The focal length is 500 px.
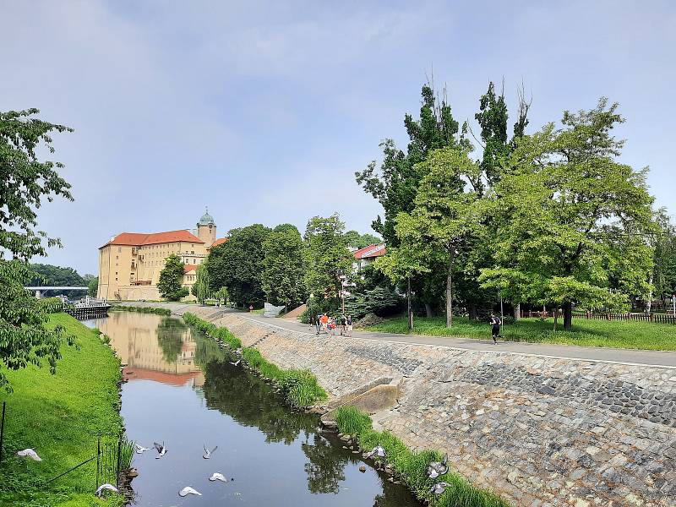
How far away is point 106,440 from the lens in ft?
54.6

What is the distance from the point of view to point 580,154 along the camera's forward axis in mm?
26906

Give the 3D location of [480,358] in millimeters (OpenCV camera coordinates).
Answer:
(5597, 4135, 19516)

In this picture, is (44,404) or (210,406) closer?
(44,404)

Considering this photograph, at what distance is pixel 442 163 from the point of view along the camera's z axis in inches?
1210

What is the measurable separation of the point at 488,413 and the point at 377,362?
30.7 feet

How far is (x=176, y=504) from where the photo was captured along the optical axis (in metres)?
13.9

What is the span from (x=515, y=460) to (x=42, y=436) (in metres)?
13.7

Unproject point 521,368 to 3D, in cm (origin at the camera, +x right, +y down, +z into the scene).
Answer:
(633, 397, 1709)

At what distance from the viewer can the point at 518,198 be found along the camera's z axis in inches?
1011

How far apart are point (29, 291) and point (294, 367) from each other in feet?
71.3

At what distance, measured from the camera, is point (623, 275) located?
970 inches

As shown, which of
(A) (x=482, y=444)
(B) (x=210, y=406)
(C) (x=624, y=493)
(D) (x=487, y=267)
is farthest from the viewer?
(D) (x=487, y=267)

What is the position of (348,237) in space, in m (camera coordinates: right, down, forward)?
(0.89, -1.31, 41.66)

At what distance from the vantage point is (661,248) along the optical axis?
155 feet

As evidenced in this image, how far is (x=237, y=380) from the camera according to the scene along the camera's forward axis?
31.5 m

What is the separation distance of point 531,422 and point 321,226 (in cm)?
2932

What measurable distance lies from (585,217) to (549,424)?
14.8 metres

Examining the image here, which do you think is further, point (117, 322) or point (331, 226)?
point (117, 322)

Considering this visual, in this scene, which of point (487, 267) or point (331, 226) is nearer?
point (487, 267)

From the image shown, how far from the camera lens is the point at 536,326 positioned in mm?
30141

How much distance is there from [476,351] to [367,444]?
620 centimetres

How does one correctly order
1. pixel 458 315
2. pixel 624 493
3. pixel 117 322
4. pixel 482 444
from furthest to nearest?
pixel 117 322
pixel 458 315
pixel 482 444
pixel 624 493
